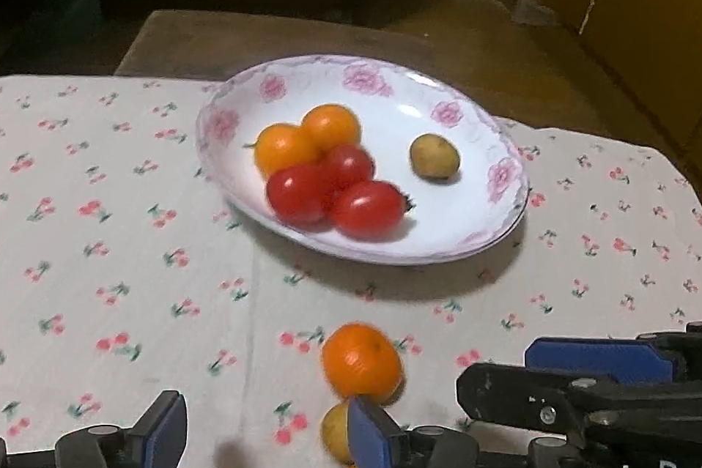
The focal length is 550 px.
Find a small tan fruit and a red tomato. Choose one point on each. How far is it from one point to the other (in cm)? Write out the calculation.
Small tan fruit: at (432, 157), depth ≈ 29.6 cm
Red tomato: at (367, 211), depth ≈ 26.0 cm
Gap in the image plane ≈ 5.8 cm
Depth gap = 29.6 - 26.0 = 3.6 cm
Distance = sqrt(gap in the image plane^2 + depth gap^2) = sqrt(5.8^2 + 3.6^2) = 6.8 cm
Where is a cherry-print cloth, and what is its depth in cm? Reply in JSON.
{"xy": [45, 264], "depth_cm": 25.3}
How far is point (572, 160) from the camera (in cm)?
34.5
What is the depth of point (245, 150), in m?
0.307
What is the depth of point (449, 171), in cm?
30.1
